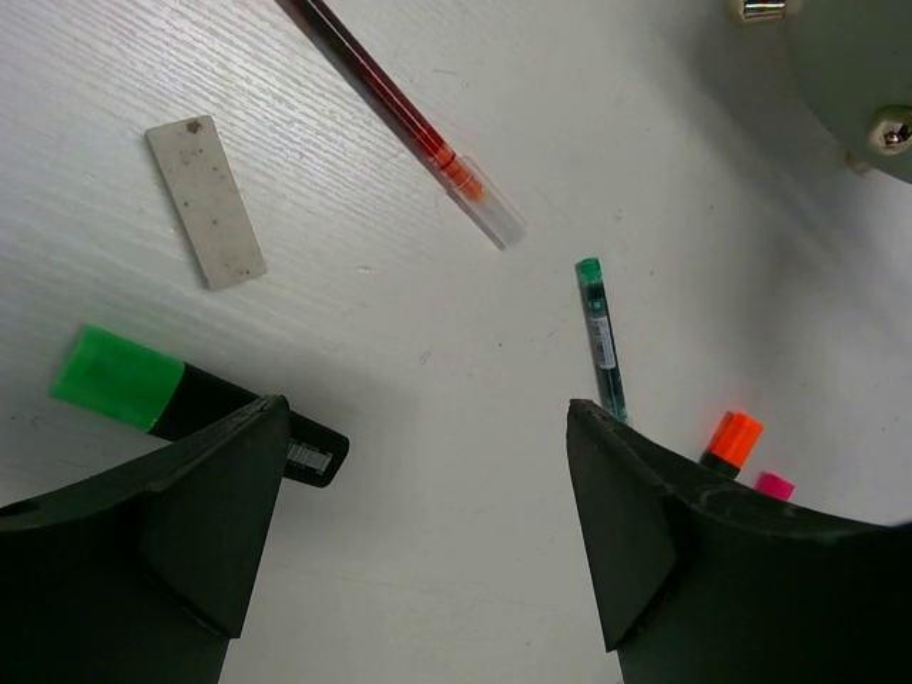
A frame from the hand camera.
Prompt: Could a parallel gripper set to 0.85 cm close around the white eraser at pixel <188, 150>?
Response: Nope.

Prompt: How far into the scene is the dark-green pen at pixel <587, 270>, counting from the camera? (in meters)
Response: Looks like 0.27 m.

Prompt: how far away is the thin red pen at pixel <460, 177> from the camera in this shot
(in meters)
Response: Around 0.23 m.

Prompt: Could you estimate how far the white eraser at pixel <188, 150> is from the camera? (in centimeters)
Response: It's roughly 18 cm from the lens.

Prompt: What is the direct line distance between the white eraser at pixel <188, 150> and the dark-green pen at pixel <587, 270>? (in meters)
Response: My estimate is 0.18 m.

